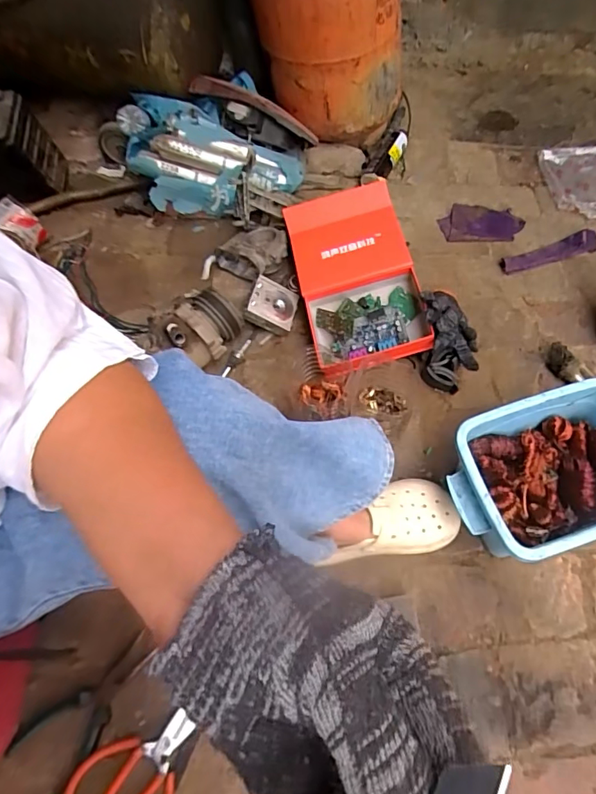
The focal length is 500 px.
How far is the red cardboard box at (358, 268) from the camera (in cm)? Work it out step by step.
Edge pixels: (331, 193), (380, 364)
Physical size ~ 34.0 cm
Size in the image = sqrt((380 - 331)**2 + (364 - 193)**2) = 178 px
Depth = focal length * physical size / size in the image = 500 * 34.0 / 178 = 95.5 cm
